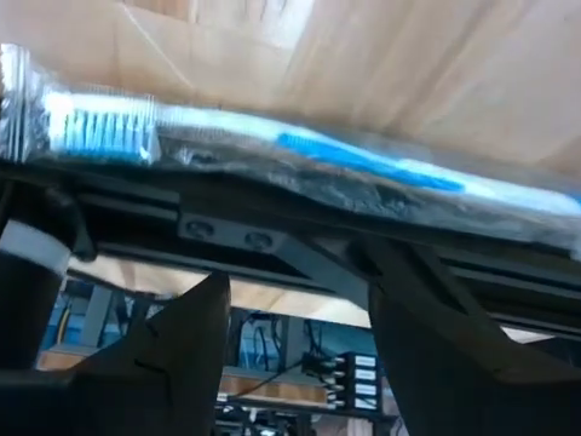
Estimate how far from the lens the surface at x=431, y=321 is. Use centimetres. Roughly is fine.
About 8 centimetres
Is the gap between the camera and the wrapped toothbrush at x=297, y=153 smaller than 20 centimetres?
Yes
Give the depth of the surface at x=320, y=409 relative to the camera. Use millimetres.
About 1166 millimetres
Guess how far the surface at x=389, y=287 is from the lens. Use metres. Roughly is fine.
About 0.10 metres
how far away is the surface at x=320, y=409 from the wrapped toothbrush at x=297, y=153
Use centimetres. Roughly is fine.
About 121 centimetres
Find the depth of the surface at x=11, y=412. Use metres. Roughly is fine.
About 0.03 metres
